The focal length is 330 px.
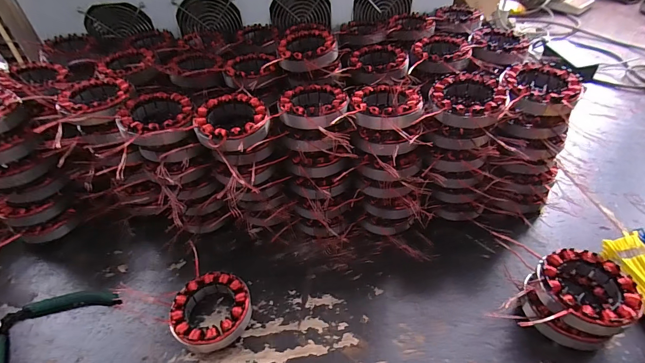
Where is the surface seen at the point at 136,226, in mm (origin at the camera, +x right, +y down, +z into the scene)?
(-274, 67, 489)

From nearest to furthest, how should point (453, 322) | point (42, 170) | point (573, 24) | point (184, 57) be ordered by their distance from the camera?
point (453, 322) < point (42, 170) < point (184, 57) < point (573, 24)

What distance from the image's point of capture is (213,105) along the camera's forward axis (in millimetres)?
401

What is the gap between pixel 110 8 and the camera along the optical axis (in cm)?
57.7

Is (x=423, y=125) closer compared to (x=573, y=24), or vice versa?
(x=423, y=125)

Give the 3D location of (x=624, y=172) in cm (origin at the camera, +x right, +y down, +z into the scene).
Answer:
(49.9, -1.5, 54.7)

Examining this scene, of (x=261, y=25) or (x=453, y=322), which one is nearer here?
(x=453, y=322)

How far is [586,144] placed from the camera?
60.5 cm

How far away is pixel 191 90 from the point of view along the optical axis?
0.496m

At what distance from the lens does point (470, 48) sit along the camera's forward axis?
0.486 meters

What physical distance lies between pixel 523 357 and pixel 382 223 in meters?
0.210

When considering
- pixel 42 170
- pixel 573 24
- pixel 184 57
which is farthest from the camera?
pixel 573 24

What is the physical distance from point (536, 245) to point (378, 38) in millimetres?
414

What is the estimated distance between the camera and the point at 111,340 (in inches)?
14.82

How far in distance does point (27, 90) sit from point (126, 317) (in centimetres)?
32.8

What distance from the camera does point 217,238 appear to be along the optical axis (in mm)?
484

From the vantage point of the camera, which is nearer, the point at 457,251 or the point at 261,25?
the point at 457,251

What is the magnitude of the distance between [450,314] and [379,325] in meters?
0.085

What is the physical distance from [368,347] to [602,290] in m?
0.261

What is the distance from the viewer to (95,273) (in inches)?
17.35

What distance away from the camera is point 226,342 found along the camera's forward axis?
36.9 cm

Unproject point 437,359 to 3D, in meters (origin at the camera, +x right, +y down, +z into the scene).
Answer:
(0.121, 0.188, 0.350)

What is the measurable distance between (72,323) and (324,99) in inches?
16.10
